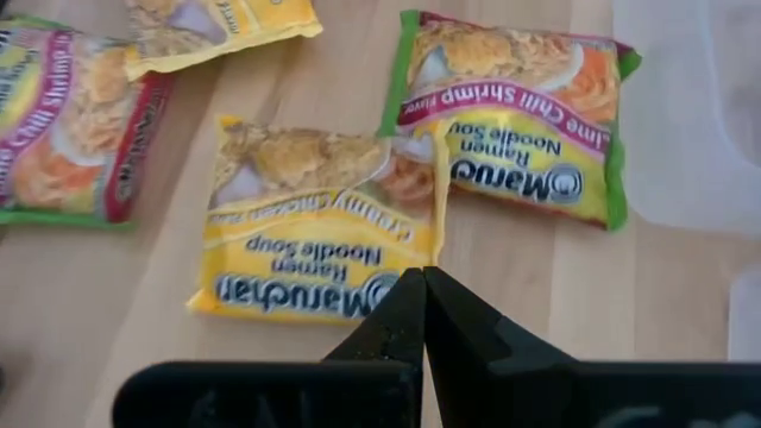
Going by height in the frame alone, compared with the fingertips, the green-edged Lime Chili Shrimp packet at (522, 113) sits higher.
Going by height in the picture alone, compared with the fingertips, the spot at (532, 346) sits lower.
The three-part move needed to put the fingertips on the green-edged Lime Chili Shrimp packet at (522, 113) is 6.6 centimeters right, 3.5 centimeters up and 12.1 centimeters forward.
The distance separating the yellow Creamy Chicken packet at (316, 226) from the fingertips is 9.3 centimeters.
